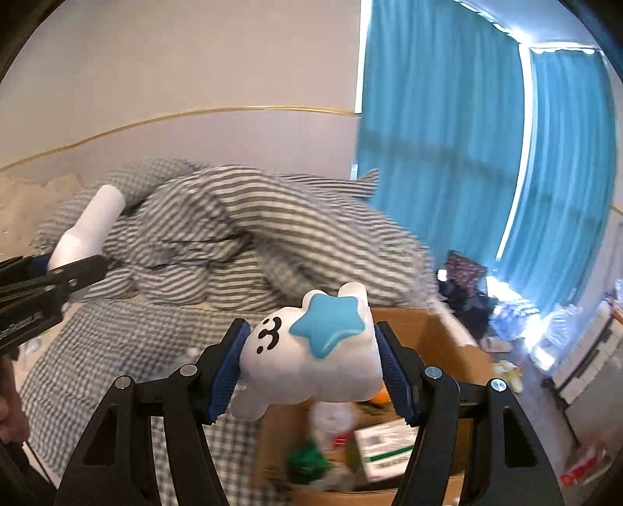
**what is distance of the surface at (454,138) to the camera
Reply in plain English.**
Measured from the camera, the surface at (454,138) is 1.291 m away.

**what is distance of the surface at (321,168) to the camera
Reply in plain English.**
Measured from the camera, the surface at (321,168) is 1.299 m away.

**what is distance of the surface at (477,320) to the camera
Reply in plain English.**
Measured from the camera, the surface at (477,320) is 1.371 m away.

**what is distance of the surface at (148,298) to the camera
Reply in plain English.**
Measured from the camera, the surface at (148,298) is 0.556 m away.

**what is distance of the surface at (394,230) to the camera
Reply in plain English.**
Measured from the camera, the surface at (394,230) is 0.496 m away.

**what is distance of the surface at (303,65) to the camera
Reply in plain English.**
Measured from the camera, the surface at (303,65) is 1.000 m away.

